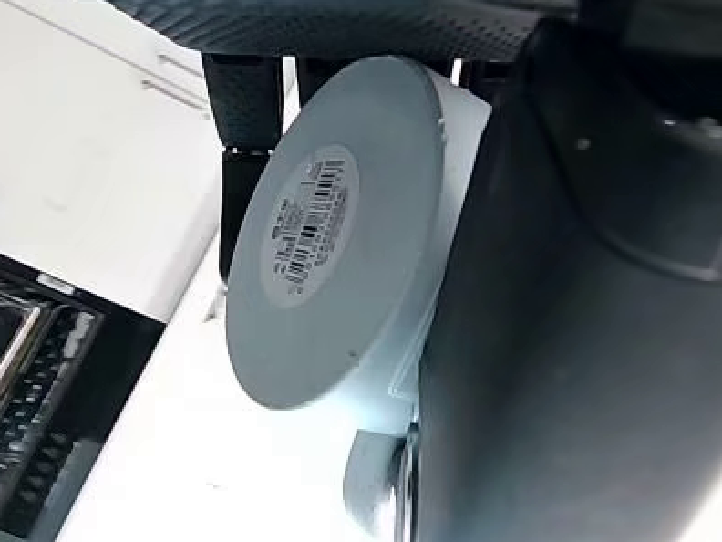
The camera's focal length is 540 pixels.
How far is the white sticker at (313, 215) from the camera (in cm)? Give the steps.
Real size ≈ 2.9 cm
Edges: (278, 305), (341, 147)
Size in pixels = √((341 − 278)² + (305 − 147)²) = 170 px
Depth = focal length × real size ÷ size in pixels = 540 × 2.9 ÷ 170 = 9.2 cm
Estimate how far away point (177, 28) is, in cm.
8.6
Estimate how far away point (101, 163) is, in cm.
103.5
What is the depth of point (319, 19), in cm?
8.3
